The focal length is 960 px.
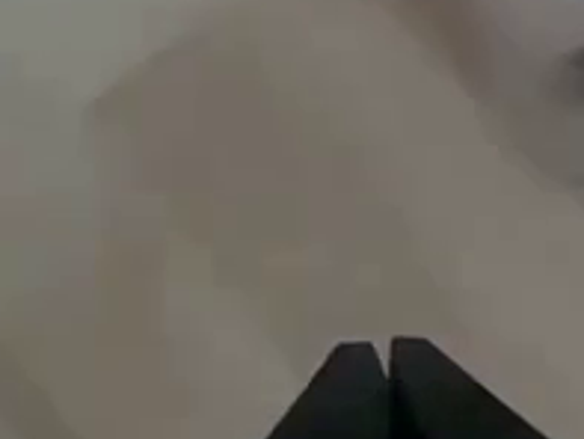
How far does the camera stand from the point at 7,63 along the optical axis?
0.205 meters

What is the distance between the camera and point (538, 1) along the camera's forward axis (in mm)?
228

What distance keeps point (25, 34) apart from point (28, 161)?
28 millimetres

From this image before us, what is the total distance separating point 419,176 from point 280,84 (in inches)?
1.49

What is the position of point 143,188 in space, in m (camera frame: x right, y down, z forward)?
(-0.032, -0.007, 0.209)

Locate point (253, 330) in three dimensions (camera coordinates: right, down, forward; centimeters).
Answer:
(-0.9, 2.4, 21.2)

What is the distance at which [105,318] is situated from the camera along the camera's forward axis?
206mm

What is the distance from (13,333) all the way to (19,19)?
2.65 inches

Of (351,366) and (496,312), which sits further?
(496,312)

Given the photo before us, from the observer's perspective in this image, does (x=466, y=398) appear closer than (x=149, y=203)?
Yes

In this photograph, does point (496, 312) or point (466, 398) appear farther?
point (496, 312)

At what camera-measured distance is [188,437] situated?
0.208 m

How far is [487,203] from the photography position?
0.223 meters

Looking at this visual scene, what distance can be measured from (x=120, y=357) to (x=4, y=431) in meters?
0.028

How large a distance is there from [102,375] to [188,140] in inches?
2.12

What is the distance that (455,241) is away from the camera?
0.725 ft

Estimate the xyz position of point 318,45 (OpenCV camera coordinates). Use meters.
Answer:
(0.006, -0.039, 0.218)

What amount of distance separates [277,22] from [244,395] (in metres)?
0.083

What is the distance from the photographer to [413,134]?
0.724 feet

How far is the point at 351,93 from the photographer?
219 mm

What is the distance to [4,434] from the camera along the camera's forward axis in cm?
20.1
